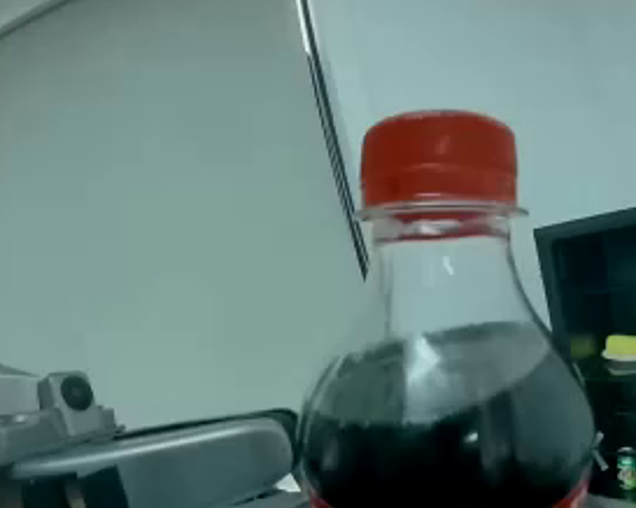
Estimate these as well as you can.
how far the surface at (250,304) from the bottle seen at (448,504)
roughly 1.32 m
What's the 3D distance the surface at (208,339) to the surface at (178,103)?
roughly 0.88 m
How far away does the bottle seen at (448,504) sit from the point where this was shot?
roughly 0.04 m
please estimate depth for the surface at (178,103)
roughly 1.40 m
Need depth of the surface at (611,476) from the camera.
roughly 0.61 m
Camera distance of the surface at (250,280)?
roughly 1.33 m
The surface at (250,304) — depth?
roughly 1.33 m
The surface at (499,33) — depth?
roughly 1.14 m
